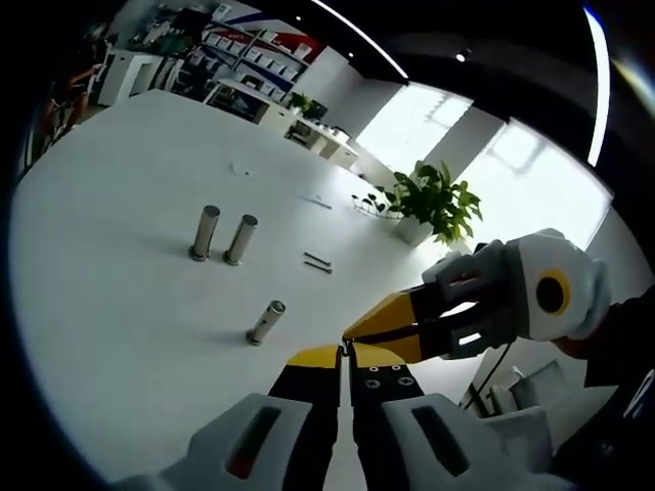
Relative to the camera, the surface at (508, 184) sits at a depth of 201.0 centimeters.
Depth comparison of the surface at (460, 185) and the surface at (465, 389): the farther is the surface at (460, 185).
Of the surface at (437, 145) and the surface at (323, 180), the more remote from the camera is the surface at (437, 145).
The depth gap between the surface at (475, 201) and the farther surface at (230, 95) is 217.9 centimeters.
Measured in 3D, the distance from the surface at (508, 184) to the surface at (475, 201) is 209.9 centimeters.
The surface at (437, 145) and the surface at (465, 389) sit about 331.0 centimeters from each other.
